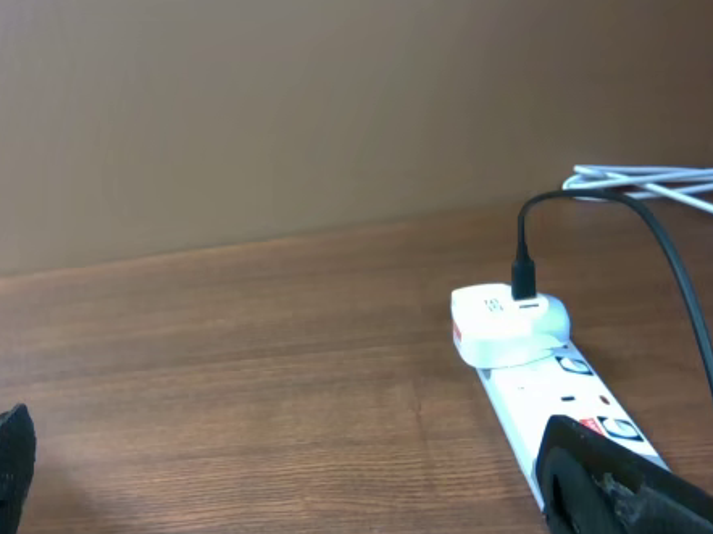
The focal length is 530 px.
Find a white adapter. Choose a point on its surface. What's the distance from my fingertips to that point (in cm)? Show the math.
Where the fingertips would meet: pixel (285, 439), depth: about 9.5 cm
White adapter: pixel (512, 334), depth: about 32.0 cm
Ahead = object depth - fingertip depth = 32.0 - 9.5 = 22.5 cm
Right of the fingertips: about 13.8 cm
Down from the fingertips: about 1.9 cm
Straight-line distance = sqrt(ahead^2 + right^2 + down^2) = sqrt(22.5^2 + 13.8^2 + 1.9^2) = 26.5 cm
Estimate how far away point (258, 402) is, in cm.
37.6
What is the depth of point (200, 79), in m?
0.558
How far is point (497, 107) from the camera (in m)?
0.570
